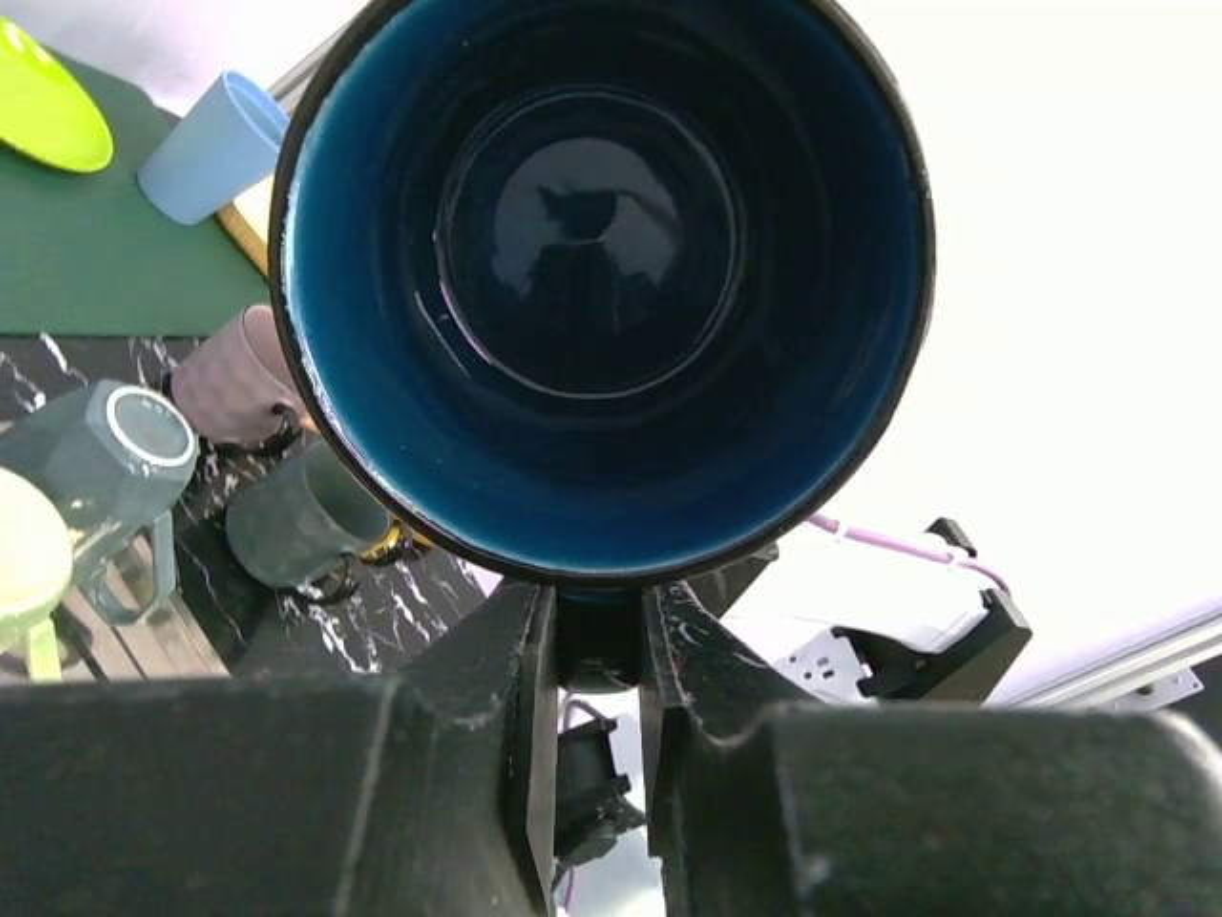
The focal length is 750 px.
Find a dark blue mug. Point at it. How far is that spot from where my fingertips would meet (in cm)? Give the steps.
Where the fingertips would meet: at (604, 562), depth ≈ 14.9 cm
Dark blue mug: at (604, 247), depth ≈ 14.2 cm
Ahead = object depth − fingertip depth = 14.2 − 14.9 = -0.7 cm
Right of the fingertips ≈ 0.0 cm
Down from the fingertips ≈ -6.1 cm
Straight-line distance = √(ahead² + right² + down²) = √((-0.7)² + 0.0² + (-6.1)²) = 6.1 cm
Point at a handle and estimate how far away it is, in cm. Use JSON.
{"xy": [117, 612], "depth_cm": 40.9}
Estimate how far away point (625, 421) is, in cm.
14.6
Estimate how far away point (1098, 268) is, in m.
0.724
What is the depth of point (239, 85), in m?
0.652
